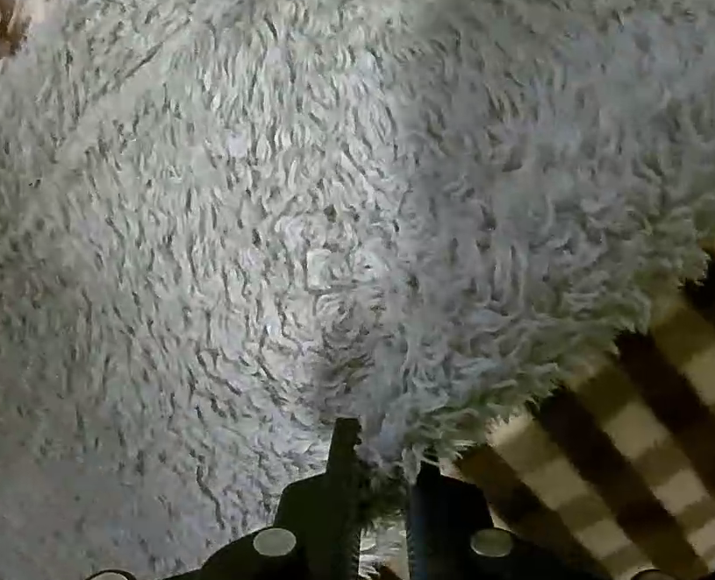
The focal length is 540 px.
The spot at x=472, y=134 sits 13cm from the camera.
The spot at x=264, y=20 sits 14cm from the camera.
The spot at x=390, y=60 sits 13cm from the camera.
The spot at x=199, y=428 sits 15cm from the camera.
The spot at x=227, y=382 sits 15cm from the camera.
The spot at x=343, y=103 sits 14cm from the camera.
